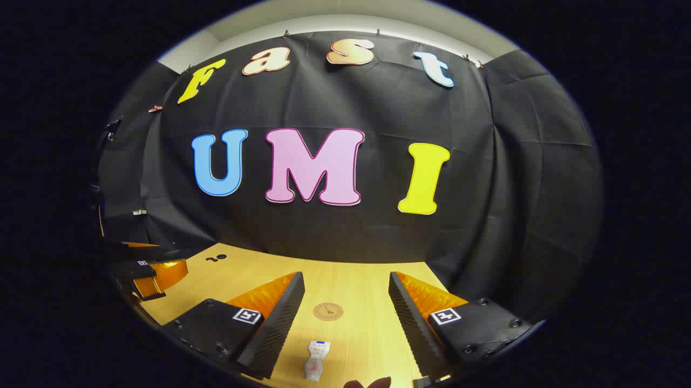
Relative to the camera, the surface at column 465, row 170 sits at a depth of 58.9 centimeters.
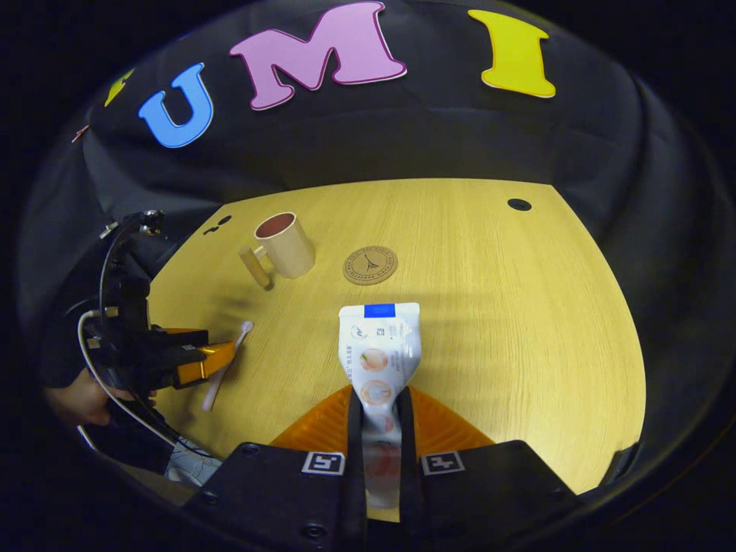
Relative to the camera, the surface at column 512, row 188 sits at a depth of 48.8 centimeters.
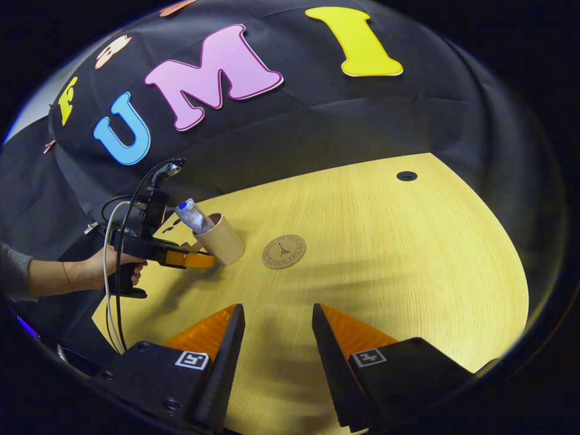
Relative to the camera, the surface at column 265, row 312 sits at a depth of 25.4 centimeters.
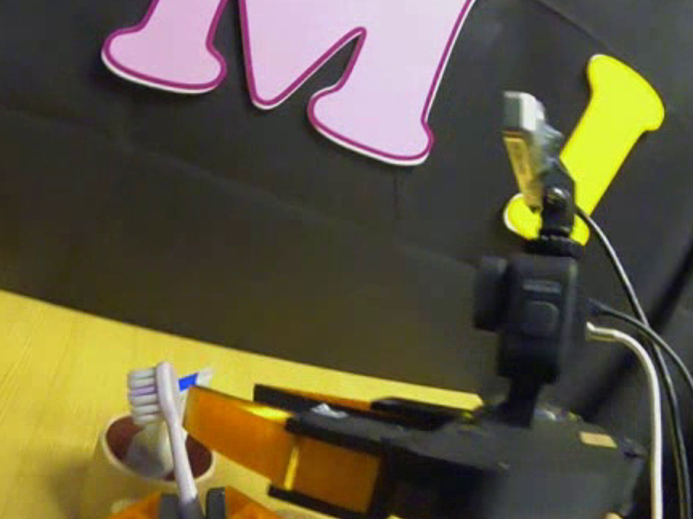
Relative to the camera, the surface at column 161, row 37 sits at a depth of 42.8 centimeters.
